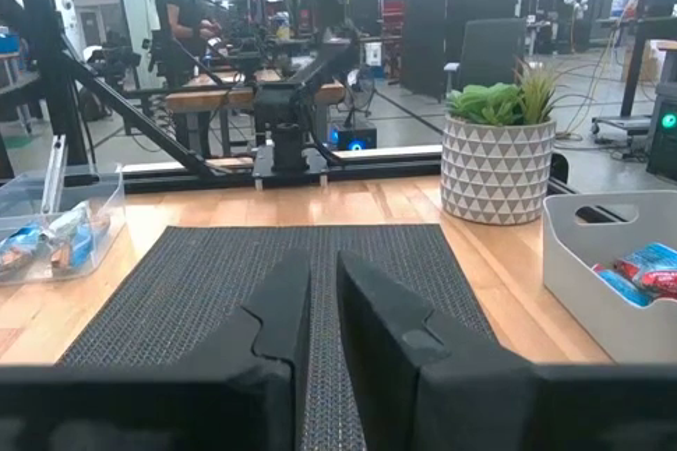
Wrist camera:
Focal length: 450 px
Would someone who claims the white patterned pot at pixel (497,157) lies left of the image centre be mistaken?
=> Yes.
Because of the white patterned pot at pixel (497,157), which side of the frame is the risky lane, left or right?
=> Right.
